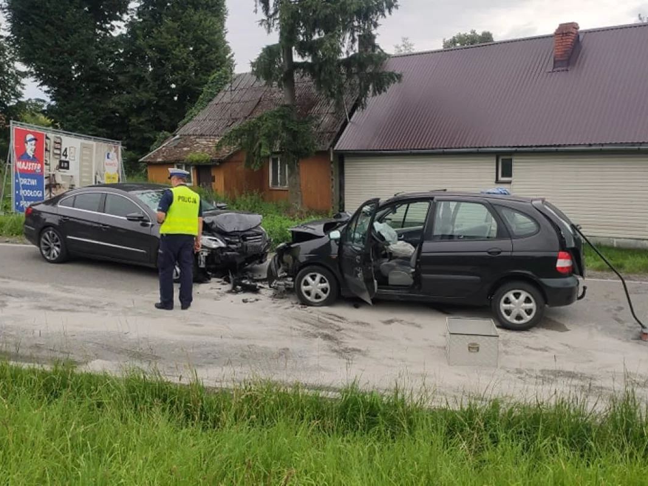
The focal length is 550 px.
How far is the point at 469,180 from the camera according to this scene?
1702 centimetres

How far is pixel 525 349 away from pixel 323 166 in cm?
1425

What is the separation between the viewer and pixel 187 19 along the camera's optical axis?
112ft

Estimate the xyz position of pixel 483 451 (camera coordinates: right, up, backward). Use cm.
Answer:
(106, -138, -367)

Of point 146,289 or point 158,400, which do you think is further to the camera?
point 146,289

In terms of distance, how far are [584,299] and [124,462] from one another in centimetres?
742

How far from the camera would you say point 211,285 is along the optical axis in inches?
359

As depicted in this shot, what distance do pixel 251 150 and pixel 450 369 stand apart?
12564 mm

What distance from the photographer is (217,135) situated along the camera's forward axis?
23712 mm

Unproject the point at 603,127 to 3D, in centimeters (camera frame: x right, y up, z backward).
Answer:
(770, 317, -1524)

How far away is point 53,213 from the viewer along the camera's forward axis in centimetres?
1023

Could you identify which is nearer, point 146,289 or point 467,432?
point 467,432

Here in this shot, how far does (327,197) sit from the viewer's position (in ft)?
64.5

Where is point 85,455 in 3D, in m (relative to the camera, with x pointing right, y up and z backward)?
(-1.44, -1.28, -3.32)

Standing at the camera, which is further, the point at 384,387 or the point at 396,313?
the point at 396,313

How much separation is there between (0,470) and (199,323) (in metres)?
3.83

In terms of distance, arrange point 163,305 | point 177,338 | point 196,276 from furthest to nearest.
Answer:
point 196,276 > point 163,305 > point 177,338

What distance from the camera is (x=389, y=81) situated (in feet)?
57.1

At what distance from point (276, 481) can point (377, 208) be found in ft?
15.3

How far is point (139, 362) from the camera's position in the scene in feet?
18.1

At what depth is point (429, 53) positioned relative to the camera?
69.2 feet

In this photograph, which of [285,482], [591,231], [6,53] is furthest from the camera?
[6,53]

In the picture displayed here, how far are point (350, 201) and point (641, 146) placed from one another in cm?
890
